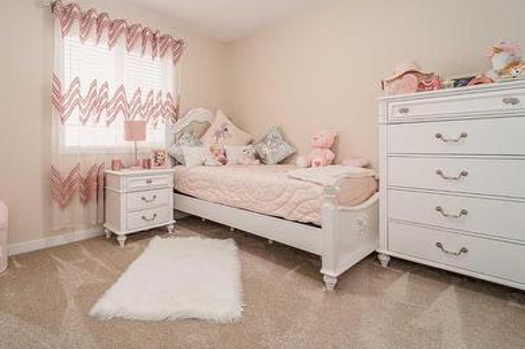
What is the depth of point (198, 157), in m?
3.21
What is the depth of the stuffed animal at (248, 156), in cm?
337.2
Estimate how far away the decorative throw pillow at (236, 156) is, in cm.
334.2
